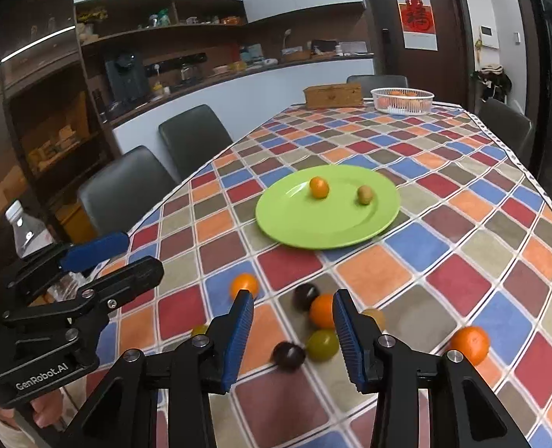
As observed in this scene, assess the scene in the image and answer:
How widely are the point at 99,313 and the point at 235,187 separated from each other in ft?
1.38

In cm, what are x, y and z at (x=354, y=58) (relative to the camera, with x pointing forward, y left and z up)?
(150.3, -59.3, 133.4)

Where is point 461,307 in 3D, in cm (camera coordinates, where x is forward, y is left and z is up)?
(17.8, -18.7, -8.4)

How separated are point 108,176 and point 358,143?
0.85 m

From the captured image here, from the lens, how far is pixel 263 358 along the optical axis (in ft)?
0.65

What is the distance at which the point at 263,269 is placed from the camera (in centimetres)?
29.1

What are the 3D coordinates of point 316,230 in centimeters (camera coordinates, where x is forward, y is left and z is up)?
(31.9, -5.4, -0.8)

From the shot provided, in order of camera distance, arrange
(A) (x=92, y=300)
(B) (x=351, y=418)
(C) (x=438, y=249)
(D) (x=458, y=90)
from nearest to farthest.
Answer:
(A) (x=92, y=300) → (B) (x=351, y=418) → (C) (x=438, y=249) → (D) (x=458, y=90)

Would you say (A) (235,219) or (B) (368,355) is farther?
(A) (235,219)

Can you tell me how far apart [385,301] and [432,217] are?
0.16m

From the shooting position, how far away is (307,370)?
0.592 feet

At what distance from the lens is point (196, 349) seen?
0.07 meters

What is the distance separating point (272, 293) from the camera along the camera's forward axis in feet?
0.85

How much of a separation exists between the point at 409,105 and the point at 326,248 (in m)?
0.76

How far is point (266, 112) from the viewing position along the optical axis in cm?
180.7

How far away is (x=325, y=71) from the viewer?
1656mm

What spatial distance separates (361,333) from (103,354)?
0.33 meters

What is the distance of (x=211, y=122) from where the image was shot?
1167 mm

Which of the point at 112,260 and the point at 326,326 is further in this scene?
the point at 112,260

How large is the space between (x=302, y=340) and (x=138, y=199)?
828mm

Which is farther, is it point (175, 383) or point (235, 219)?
point (235, 219)

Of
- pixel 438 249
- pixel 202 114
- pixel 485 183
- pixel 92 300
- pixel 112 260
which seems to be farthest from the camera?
pixel 202 114

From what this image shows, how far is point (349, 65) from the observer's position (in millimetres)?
1554
